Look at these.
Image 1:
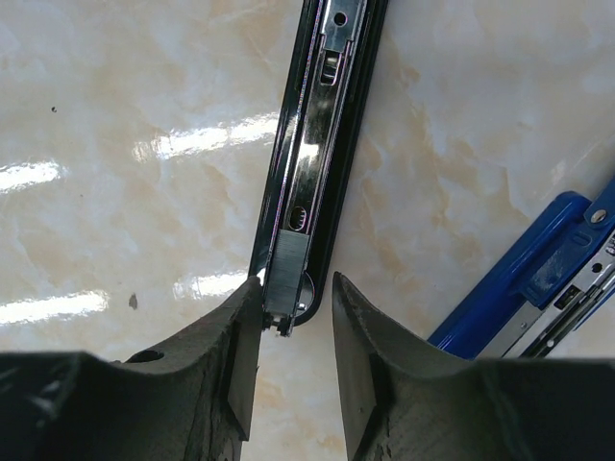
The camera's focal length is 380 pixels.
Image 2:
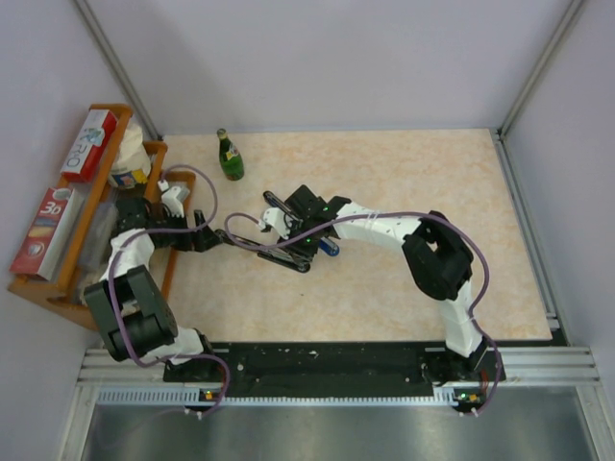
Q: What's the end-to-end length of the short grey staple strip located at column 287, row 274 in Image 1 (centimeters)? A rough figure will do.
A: 4 centimeters
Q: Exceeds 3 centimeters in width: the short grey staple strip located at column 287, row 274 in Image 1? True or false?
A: false
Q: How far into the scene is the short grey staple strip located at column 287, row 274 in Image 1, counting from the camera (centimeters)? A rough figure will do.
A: 15 centimeters
